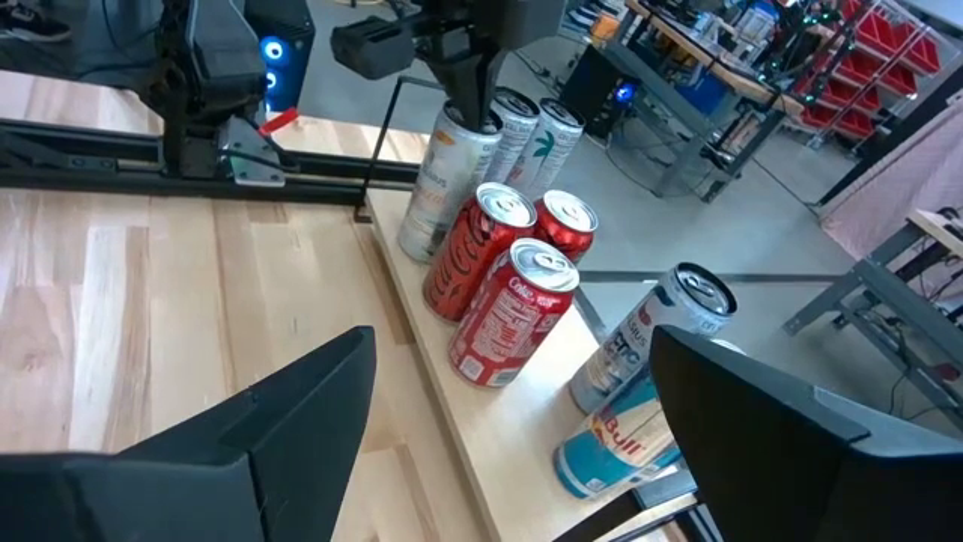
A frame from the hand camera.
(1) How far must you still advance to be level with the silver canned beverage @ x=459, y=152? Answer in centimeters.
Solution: Looks like 32.5 centimeters.
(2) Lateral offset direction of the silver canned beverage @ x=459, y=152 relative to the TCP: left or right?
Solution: I'd say left.
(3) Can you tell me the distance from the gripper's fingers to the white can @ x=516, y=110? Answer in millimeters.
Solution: About 397 millimeters from the white can @ x=516, y=110.
